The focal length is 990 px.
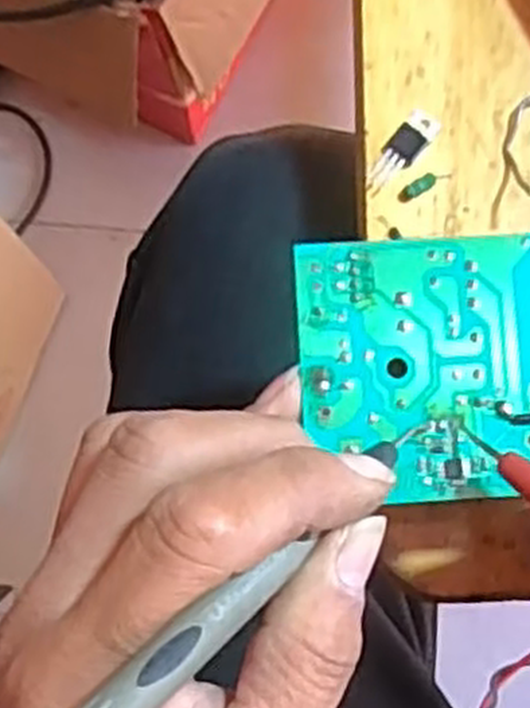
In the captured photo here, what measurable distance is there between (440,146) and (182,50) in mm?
491

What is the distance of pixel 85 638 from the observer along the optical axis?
19.5cm

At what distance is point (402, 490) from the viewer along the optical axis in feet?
0.855

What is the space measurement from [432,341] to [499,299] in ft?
0.070

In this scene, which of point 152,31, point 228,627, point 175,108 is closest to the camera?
point 228,627

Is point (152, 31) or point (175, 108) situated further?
point (175, 108)

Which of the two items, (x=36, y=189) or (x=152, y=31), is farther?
(x=36, y=189)

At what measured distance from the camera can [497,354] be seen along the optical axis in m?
0.264

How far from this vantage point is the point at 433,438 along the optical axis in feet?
0.856

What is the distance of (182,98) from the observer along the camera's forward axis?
0.855 m

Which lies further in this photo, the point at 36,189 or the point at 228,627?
the point at 36,189

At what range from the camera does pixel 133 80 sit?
782 millimetres

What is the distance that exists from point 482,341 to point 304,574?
89 mm

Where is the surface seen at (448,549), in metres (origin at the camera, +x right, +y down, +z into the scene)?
(0.056, 0.059, 0.293)

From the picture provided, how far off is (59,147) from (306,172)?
60.9 cm

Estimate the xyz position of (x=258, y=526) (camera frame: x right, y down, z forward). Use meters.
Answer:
(-0.001, 0.034, 0.196)

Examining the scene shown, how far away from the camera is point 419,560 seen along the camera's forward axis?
293 mm

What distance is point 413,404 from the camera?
265 millimetres

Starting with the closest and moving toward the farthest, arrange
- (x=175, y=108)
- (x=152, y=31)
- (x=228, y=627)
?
1. (x=228, y=627)
2. (x=152, y=31)
3. (x=175, y=108)

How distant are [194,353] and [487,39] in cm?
14.2

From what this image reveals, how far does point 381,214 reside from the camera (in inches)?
12.56

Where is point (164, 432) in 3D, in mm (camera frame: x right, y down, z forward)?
(-21, 17, 216)
